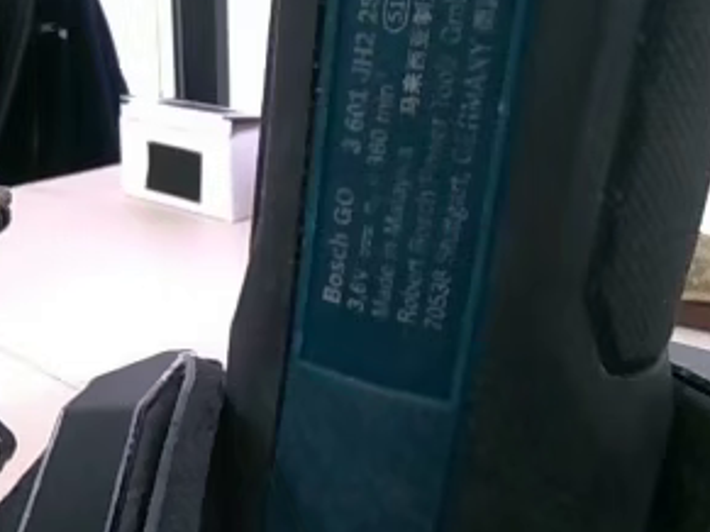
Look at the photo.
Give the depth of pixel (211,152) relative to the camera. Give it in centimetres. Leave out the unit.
64.3
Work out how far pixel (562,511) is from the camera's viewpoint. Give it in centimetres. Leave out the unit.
7.3
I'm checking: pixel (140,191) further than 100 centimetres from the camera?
No.
